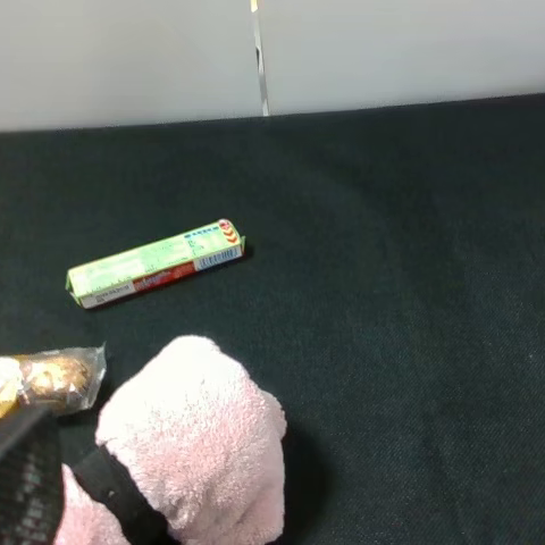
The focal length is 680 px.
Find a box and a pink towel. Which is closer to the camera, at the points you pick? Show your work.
Box: pixel (153, 265), depth ≈ 51.4 cm
Pink towel: pixel (193, 449), depth ≈ 34.8 cm
Comparison: 34.8 < 51.4
Closer: pink towel
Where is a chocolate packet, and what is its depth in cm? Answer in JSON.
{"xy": [11, 386], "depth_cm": 43.2}
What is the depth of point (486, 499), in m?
0.393
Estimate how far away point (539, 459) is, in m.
0.407
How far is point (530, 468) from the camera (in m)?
0.403
